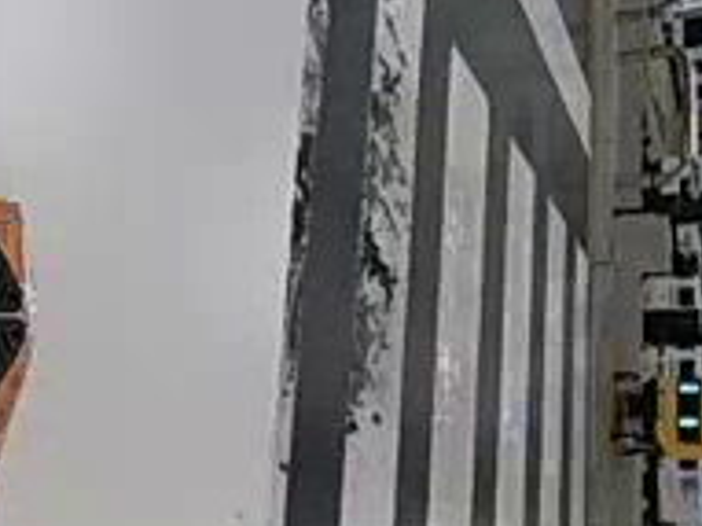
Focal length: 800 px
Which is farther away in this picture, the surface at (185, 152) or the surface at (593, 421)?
surface at (593, 421)

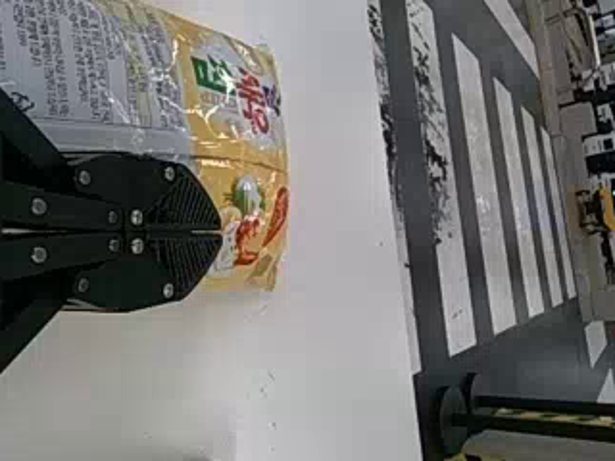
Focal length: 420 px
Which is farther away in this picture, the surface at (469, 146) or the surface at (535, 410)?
surface at (469, 146)

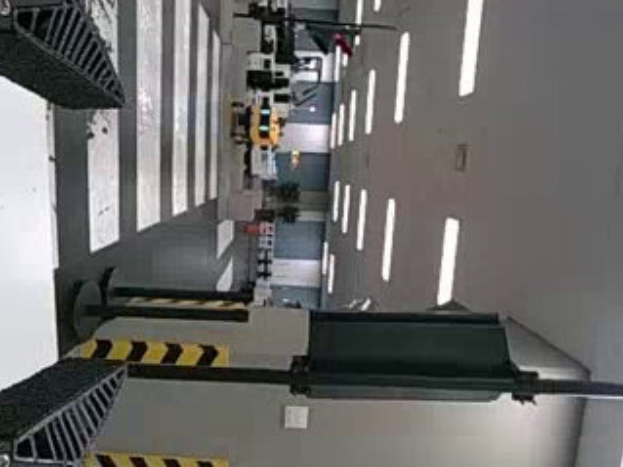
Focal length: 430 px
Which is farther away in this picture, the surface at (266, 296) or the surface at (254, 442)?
surface at (266, 296)

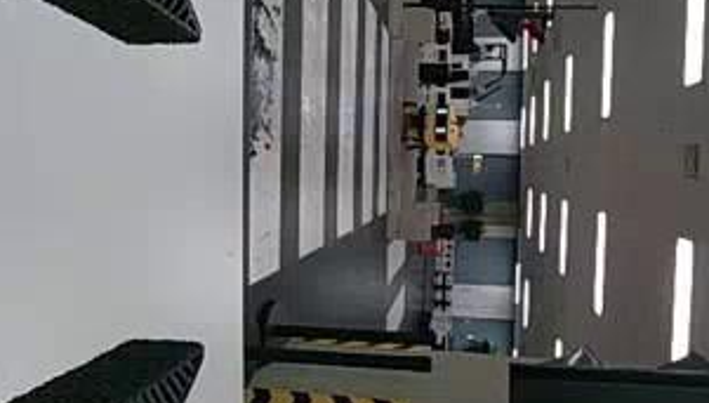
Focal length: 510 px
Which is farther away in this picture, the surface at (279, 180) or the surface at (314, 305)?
surface at (314, 305)

